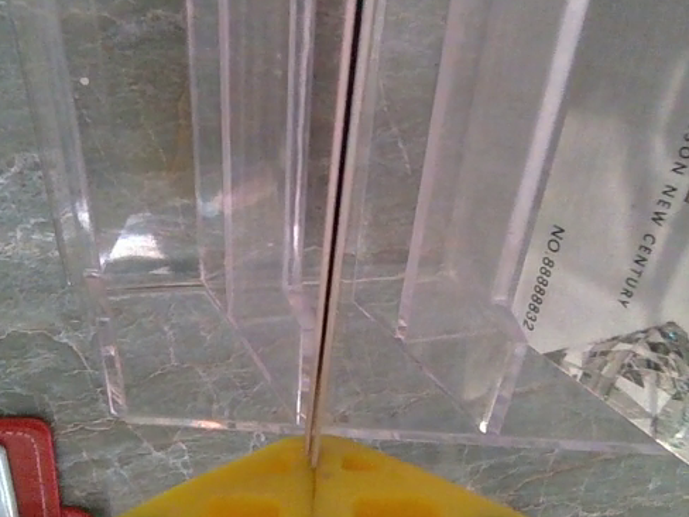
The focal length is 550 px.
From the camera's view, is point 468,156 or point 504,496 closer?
point 468,156

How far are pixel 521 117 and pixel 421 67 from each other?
0.024 metres

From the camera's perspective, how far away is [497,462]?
202 millimetres

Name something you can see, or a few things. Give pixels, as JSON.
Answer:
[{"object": "edge-on credit card", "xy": [336, 202]}, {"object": "clear rack", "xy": [141, 273]}]

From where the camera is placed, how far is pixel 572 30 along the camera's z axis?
3.86 inches

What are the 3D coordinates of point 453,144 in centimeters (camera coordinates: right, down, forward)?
(2.5, -2.6, 12.7)

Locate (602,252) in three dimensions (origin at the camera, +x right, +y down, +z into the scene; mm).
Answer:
(46, -1, 101)

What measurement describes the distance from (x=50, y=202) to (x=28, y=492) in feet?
0.308

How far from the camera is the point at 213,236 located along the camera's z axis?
13.0cm

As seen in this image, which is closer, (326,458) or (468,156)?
(326,458)

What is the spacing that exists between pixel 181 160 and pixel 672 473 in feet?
0.746

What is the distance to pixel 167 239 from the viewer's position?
129mm

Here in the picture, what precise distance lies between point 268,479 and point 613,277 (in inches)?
2.71

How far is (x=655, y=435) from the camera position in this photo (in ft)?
0.330

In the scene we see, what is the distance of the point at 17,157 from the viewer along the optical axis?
11.3cm

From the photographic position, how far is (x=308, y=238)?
0.134 metres

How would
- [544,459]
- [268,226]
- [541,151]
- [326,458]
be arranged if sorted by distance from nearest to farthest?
[326,458]
[541,151]
[268,226]
[544,459]

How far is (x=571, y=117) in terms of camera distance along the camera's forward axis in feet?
0.331
